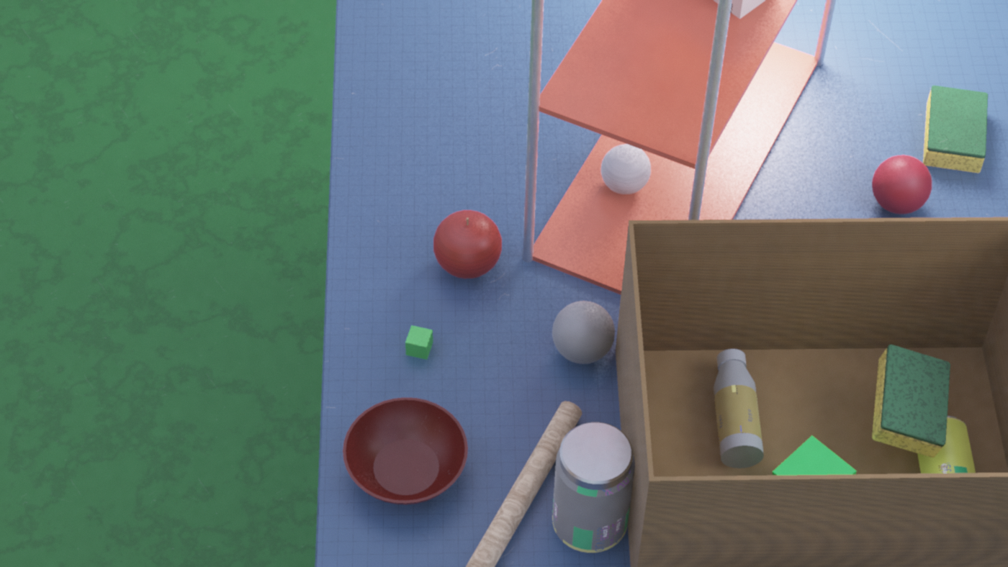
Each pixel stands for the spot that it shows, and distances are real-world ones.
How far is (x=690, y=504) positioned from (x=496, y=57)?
772mm

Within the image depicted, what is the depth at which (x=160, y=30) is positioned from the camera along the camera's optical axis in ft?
10.598

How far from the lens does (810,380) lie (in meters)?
2.060

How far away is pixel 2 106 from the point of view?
312.3cm

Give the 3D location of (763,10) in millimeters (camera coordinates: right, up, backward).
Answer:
(274, 288, -2044)

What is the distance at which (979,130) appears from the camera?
2241 millimetres

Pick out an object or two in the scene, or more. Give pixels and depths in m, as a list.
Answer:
- ball [583,332]: 2.024 m
- bottle [736,411]: 1.983 m

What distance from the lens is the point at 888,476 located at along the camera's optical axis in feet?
5.690

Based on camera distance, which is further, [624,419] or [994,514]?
[624,419]

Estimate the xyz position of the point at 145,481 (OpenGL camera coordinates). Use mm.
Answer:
(-499, -275, -2700)

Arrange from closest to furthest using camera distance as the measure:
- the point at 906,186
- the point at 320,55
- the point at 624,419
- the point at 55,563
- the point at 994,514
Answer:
the point at 994,514
the point at 624,419
the point at 906,186
the point at 55,563
the point at 320,55

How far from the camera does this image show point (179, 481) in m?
2.700

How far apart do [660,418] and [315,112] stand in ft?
4.139

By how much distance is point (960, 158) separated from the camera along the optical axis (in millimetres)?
2228

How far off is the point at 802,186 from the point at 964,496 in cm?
56.3

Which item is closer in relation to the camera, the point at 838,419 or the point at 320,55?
the point at 838,419

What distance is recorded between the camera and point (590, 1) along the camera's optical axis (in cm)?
240.6

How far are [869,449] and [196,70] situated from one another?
5.101 ft
